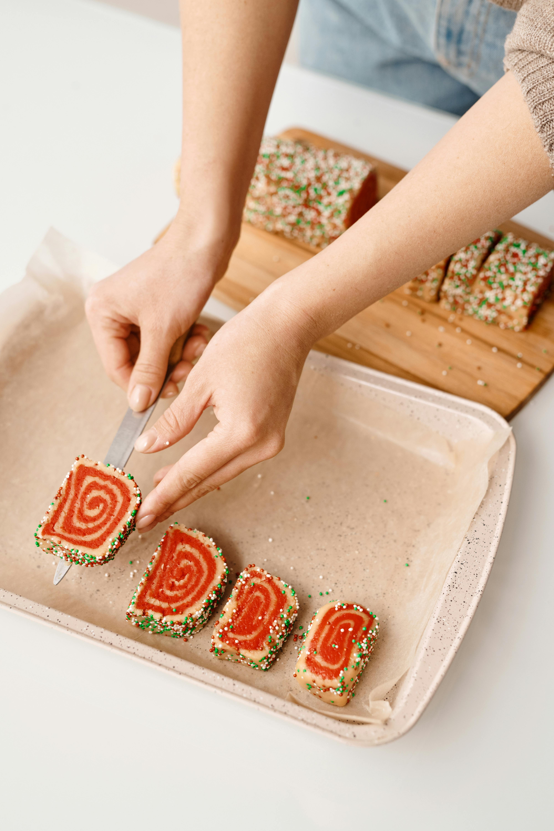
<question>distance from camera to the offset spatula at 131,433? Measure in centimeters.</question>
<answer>Approx. 51.2 cm</answer>
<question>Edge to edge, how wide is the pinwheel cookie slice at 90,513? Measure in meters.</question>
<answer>Approx. 0.050 m</answer>
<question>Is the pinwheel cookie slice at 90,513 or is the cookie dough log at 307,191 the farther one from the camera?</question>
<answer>The cookie dough log</answer>
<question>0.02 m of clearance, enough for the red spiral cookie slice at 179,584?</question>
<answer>No</answer>
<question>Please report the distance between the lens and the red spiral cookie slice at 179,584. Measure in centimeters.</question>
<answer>Approx. 47.9 cm</answer>
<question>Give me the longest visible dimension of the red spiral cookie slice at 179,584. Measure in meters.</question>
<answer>Approx. 0.066 m</answer>
